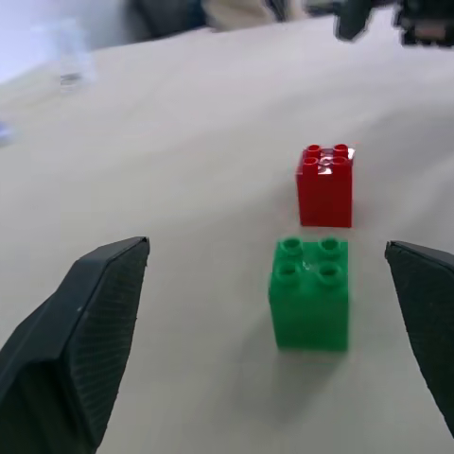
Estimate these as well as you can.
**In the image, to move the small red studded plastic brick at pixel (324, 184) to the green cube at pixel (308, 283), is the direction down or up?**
down

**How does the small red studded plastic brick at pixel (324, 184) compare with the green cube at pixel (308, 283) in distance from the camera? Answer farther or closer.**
farther

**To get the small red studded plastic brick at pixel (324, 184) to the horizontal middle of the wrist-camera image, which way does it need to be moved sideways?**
left

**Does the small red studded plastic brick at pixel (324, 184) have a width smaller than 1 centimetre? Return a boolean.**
False

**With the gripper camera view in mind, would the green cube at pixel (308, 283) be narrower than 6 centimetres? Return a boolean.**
True

